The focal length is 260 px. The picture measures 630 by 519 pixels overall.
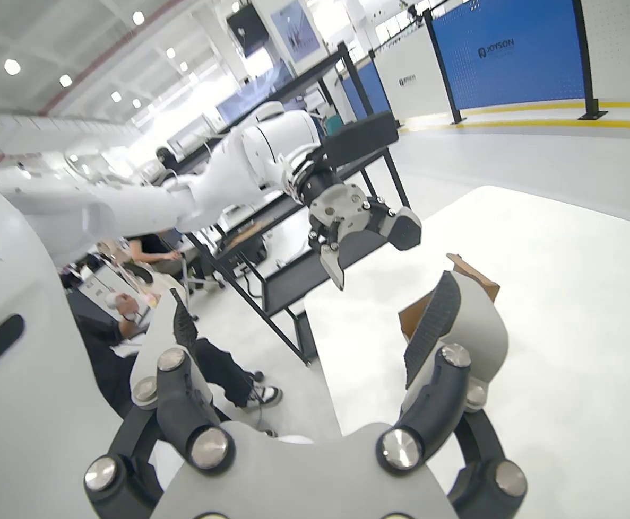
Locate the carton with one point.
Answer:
(476, 278)

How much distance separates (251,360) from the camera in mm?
1446

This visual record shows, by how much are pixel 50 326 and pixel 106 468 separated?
0.827 ft

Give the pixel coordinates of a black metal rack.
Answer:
(304, 280)

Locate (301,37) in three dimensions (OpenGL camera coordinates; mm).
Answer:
(-204, 3051, -3472)

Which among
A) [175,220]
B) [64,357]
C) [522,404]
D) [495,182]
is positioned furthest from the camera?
[495,182]

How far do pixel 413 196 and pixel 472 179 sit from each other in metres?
0.439

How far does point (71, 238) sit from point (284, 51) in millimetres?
4261

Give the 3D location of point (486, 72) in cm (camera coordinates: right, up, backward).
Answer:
(154.6, 168.5, -223.0)

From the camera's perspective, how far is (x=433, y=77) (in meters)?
2.746

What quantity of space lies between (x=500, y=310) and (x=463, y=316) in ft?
1.380

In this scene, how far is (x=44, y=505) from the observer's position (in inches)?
7.36

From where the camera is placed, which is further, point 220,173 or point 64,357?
point 220,173

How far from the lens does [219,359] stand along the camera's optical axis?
1010 millimetres

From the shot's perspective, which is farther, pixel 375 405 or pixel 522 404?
pixel 375 405

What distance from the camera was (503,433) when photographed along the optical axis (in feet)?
0.952

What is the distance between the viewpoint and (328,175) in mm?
341

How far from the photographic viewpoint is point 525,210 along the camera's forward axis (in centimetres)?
54.1

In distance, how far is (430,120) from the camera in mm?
3251
